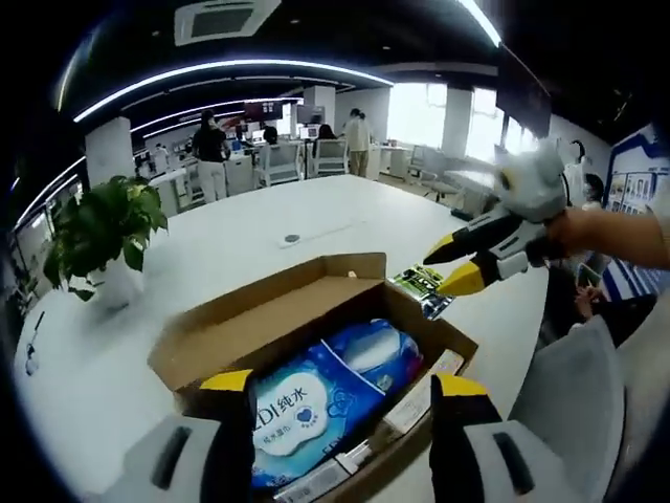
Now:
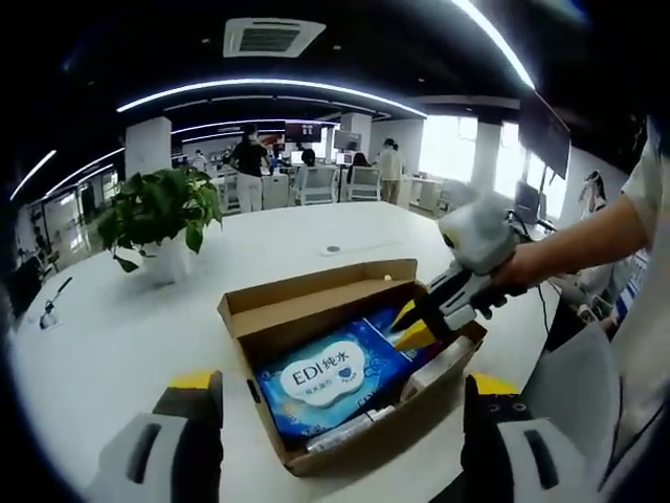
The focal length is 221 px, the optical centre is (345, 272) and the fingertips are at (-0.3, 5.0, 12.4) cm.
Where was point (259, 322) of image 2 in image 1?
[200, 360]
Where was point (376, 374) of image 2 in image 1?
[341, 415]
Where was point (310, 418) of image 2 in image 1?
[273, 468]
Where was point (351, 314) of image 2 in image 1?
[305, 338]
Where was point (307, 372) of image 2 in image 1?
[261, 416]
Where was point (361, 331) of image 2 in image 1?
[320, 359]
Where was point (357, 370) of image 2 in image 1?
[319, 411]
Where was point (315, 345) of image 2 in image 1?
[267, 380]
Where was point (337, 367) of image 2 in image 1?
[295, 408]
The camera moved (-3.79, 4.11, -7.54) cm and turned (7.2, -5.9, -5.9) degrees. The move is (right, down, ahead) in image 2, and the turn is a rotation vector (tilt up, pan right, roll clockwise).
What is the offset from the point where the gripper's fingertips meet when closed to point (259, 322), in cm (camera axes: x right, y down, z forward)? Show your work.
Same point in image 1: (200, 360)
Lens distortion: too large to triangulate
Depth ≈ 27.2 cm
Right of the camera ≈ -11.4 cm
Down from the camera ≈ 6.5 cm
Offset = (right, down, depth) - fingertips = (-11.4, 6.5, 27.2) - (-0.3, 5.0, 12.4) = (-11.1, 1.5, 14.8) cm
If I closed now, would that point be between the fingertips? no
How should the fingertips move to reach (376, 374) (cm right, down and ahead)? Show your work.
Same point in image 1: (341, 415)
Lens distortion: too large to triangulate
Depth ≈ 24.2 cm
Right of the camera ≈ 3.7 cm
Down from the camera ≈ 12.1 cm
Offset = (right, down, depth) - fingertips = (3.7, 12.1, 24.2) - (-0.3, 5.0, 12.4) = (4.0, 7.1, 11.8) cm
If I closed now, would that point be between the fingertips? no
